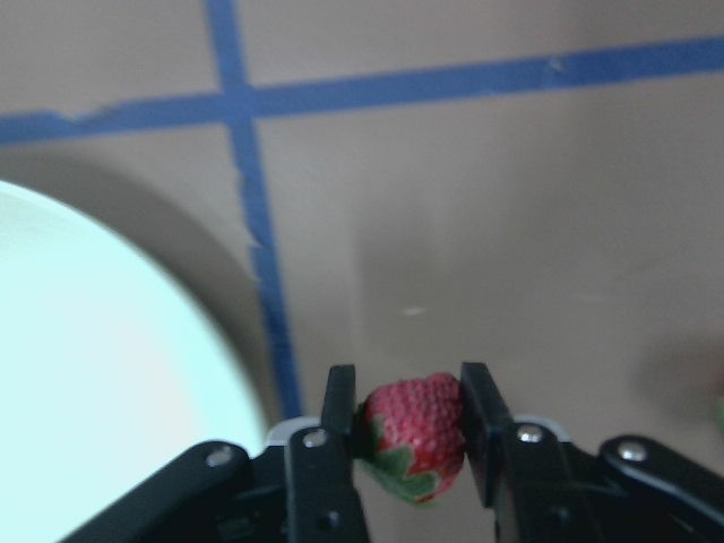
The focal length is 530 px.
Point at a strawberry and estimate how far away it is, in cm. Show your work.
Pixel: (411, 444)
Endpoints: (405, 381), (413, 503)
Span in the image = sqrt((413 - 405)^2 + (503 - 381)^2) = 122 px
Physical span ≈ 3.0 cm
Distance = focal length * physical span / span in the image = 530 * 3.0 / 122 = 13.0 cm
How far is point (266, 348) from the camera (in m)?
0.181
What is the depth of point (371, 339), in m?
0.179
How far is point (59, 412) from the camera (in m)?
0.185
